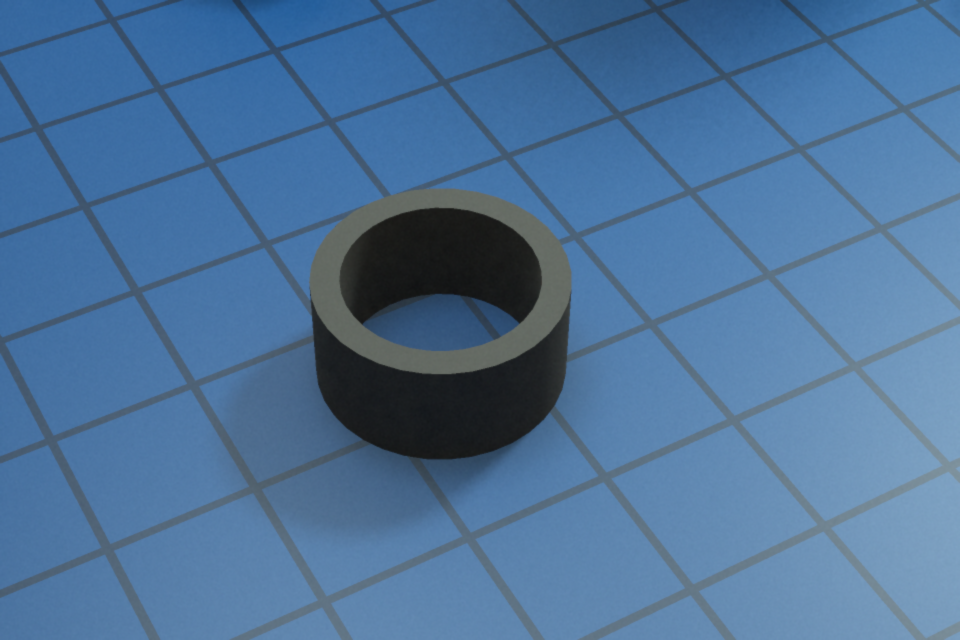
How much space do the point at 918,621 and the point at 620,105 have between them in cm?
29.3

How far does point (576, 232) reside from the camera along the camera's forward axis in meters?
0.782

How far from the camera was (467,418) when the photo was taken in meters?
0.680

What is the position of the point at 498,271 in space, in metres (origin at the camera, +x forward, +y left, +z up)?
(0.736, -0.007, 0.019)

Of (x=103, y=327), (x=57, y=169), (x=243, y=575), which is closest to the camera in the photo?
(x=243, y=575)

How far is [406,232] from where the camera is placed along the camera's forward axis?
727 mm

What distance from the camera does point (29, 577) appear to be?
65.6 centimetres

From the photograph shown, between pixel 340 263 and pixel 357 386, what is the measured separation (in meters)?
0.050

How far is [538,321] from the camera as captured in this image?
679 mm

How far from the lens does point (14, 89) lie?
2.764 feet

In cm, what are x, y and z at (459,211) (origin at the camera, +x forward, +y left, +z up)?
(72.1, 0.8, 4.2)

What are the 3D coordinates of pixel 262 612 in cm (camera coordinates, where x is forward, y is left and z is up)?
(64.7, 7.6, -10.2)

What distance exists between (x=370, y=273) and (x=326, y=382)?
52 mm

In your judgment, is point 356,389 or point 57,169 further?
point 57,169

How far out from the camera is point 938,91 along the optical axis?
0.849m

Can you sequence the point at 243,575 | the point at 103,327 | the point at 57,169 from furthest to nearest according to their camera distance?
the point at 57,169
the point at 103,327
the point at 243,575

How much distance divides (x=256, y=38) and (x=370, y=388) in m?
0.257

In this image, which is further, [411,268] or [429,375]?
[411,268]

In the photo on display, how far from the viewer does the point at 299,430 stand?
2.312ft

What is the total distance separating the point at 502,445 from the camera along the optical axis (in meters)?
0.699

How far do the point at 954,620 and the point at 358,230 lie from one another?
0.262m

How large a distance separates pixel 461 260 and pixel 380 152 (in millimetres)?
97

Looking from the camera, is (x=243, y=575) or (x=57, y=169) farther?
(x=57, y=169)
